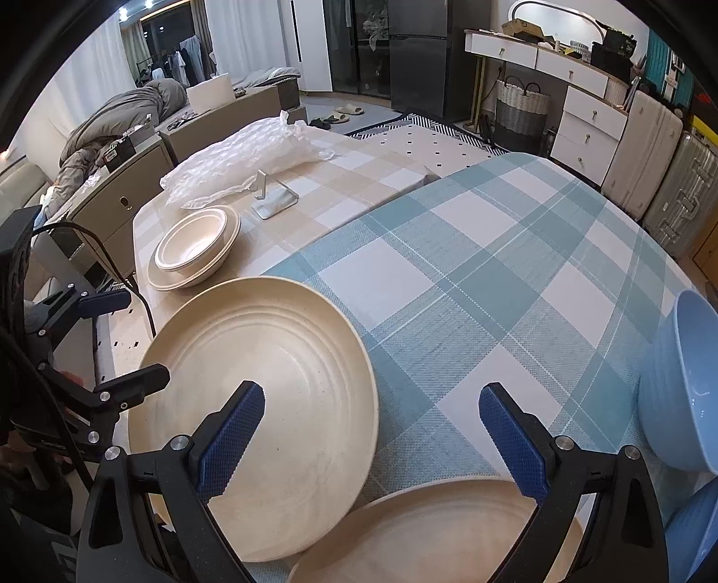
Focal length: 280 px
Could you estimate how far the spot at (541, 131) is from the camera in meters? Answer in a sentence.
The spot at (541, 131) is at a depth of 1.251 metres.
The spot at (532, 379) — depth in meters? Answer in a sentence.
From where the picture was taken, the spot at (532, 379) is about 0.194 metres away.
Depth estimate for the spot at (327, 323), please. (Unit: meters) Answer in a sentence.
Seen from the camera, the spot at (327, 323) lies at a depth of 0.194 metres.
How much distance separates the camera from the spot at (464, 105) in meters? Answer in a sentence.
Looking through the camera, the spot at (464, 105) is about 1.533 metres away.
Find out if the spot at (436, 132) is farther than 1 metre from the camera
Yes
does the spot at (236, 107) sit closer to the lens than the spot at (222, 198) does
No
